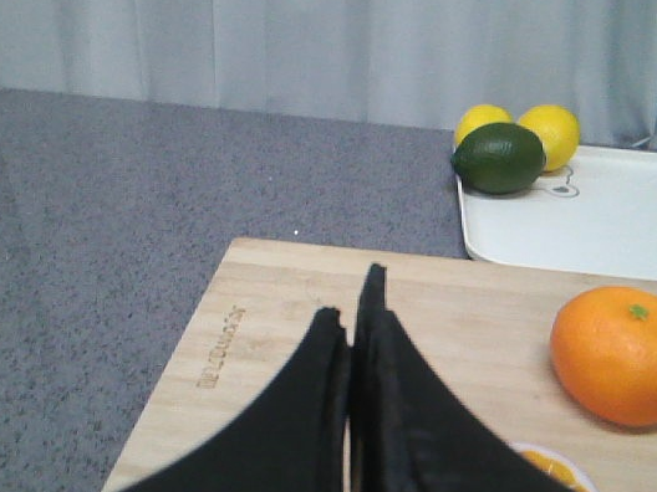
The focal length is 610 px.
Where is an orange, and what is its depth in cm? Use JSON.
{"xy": [625, 347], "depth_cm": 30.5}
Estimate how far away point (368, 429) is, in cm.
9.6
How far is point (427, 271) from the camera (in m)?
0.437
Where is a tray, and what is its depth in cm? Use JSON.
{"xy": [622, 211], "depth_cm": 57.6}
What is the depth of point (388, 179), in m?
0.614
